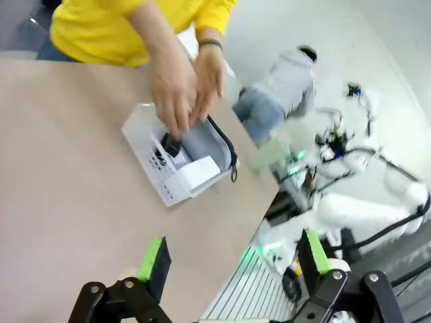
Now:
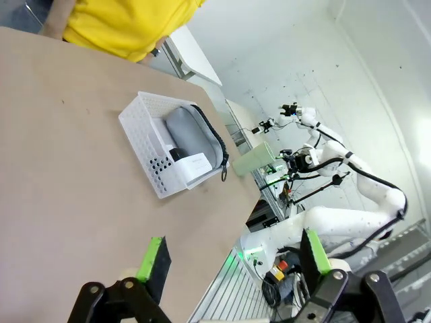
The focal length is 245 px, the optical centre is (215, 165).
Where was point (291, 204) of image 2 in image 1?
[315, 194]
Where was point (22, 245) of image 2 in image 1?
[33, 263]
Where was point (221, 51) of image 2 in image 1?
[234, 43]
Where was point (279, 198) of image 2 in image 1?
[301, 188]
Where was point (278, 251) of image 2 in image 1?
[298, 245]
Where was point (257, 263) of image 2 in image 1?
[276, 258]
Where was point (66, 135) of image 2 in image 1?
[69, 155]
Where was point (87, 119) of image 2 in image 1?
[89, 136]
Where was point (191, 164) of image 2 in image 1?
[195, 171]
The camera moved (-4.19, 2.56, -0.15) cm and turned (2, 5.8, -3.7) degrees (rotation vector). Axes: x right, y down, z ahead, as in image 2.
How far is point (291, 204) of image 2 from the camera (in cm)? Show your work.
Same point in image 1: (315, 194)
Lens distortion: too large to triangulate
Depth by eye: about 252.0 cm
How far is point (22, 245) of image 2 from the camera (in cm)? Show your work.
Same point in image 1: (33, 263)
Lens distortion: too large to triangulate
Depth by eye: about 20.1 cm
